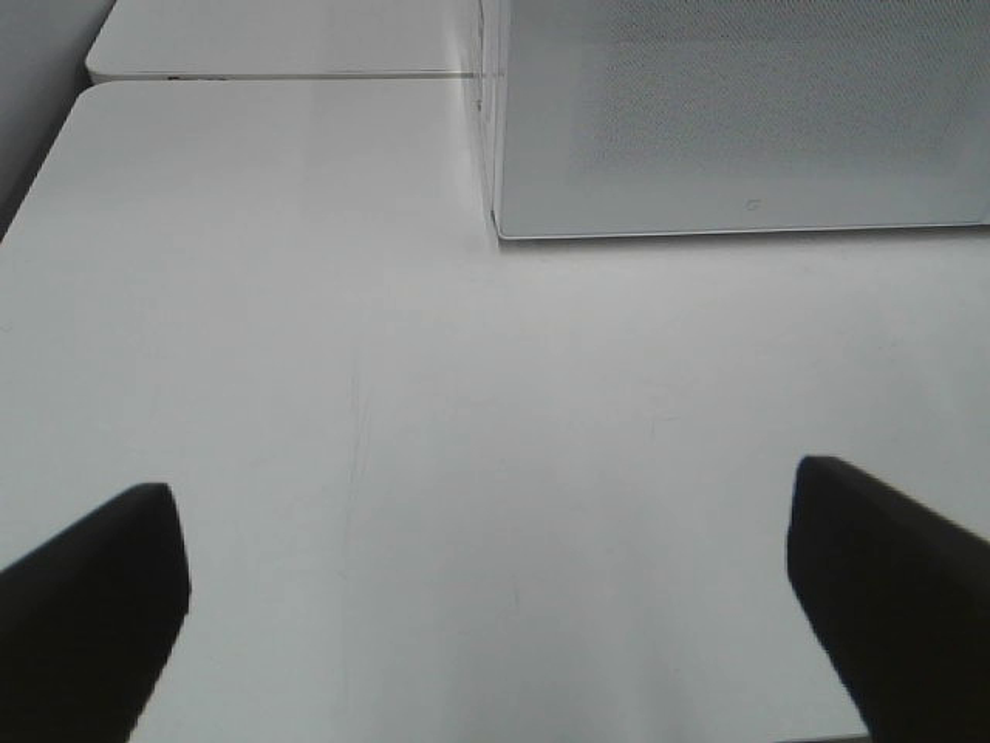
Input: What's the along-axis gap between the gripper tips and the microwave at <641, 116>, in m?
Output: 0.386 m
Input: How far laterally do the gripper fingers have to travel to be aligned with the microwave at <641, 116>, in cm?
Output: right 9.7 cm
